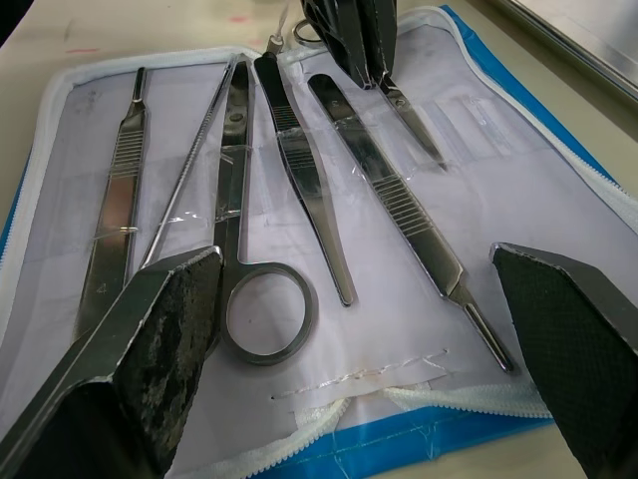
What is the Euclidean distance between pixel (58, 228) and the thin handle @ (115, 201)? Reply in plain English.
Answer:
It's about 0.017 meters.
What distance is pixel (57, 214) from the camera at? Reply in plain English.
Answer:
Somewhere near 0.117 meters.
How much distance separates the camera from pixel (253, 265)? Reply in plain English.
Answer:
The depth is 0.103 meters.
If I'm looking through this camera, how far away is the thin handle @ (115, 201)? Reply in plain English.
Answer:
Estimated at 0.119 meters.
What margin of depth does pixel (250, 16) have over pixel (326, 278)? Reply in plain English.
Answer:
Roughly 0.096 meters farther from the camera.
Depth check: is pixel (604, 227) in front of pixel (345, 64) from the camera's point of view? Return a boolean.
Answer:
true
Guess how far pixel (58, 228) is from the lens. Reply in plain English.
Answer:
It's 0.114 meters away.
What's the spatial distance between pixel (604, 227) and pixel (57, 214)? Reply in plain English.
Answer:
I get 0.156 meters.
